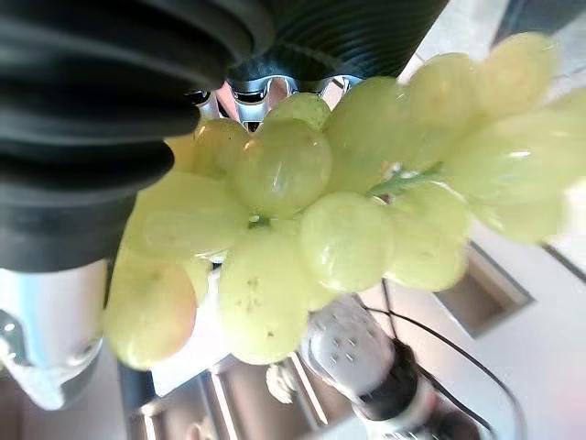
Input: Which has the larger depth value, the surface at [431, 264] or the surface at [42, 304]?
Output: surface at [431, 264]
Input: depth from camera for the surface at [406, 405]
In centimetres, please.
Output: 24.4
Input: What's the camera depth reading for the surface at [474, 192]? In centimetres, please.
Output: 7.4
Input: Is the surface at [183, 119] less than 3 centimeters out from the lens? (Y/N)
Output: N
